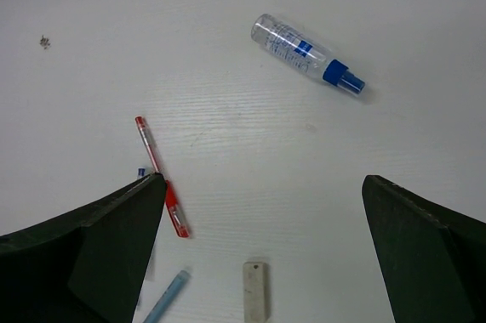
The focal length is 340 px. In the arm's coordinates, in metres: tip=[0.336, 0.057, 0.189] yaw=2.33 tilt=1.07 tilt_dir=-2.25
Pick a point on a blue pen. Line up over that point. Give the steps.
Blue pen: at (178, 282)
Going straight down, the gripper lands at: (311, 192)
Error right in the image: about -0.136 m
Error up in the image: about -0.090 m
Image right, in the arm's axes = (cos(yaw), sin(yaw)) = (cos(2.33), sin(2.33)) = (-0.688, 0.725)
Image up, in the arm's axes = (-sin(yaw), cos(yaw)) = (-0.725, -0.688)
Move = error right * image right + error up * image up = -0.136 * (-0.688, 0.725) + (-0.090) * (-0.725, -0.688) = (0.159, -0.037) m
New position = tip + move = (0.336, 0.057) + (0.159, -0.037) = (0.495, 0.020) m
Length of the move = sqrt(0.159^2 + (-0.037)^2) = 0.163 m
Already lined up (within 0.02 m)? 0.163 >= 0.02, so no
